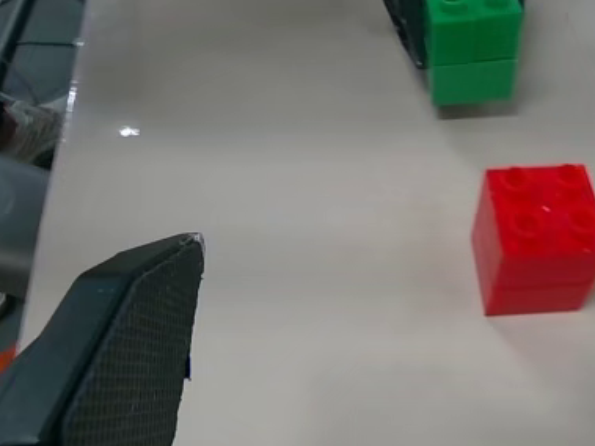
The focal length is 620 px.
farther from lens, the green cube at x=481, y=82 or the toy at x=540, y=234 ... the green cube
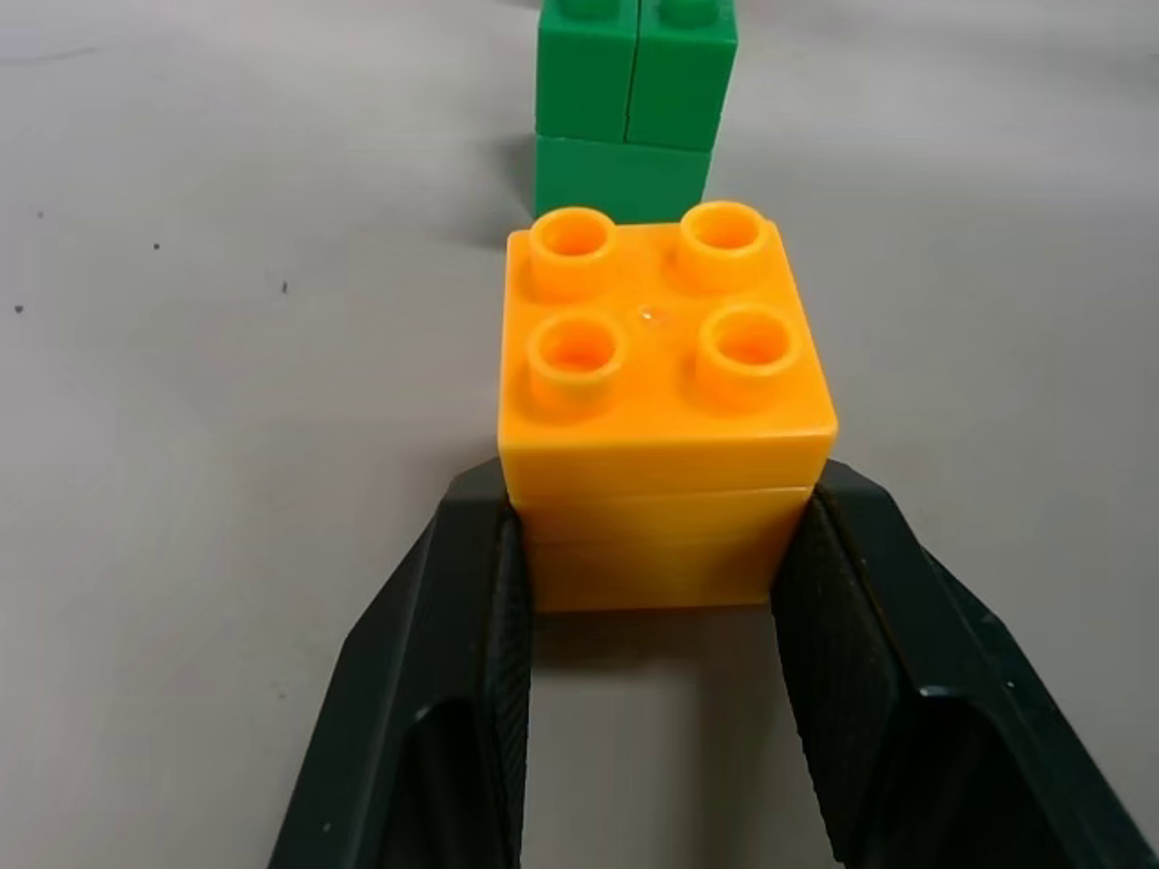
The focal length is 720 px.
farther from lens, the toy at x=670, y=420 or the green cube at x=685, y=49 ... the green cube
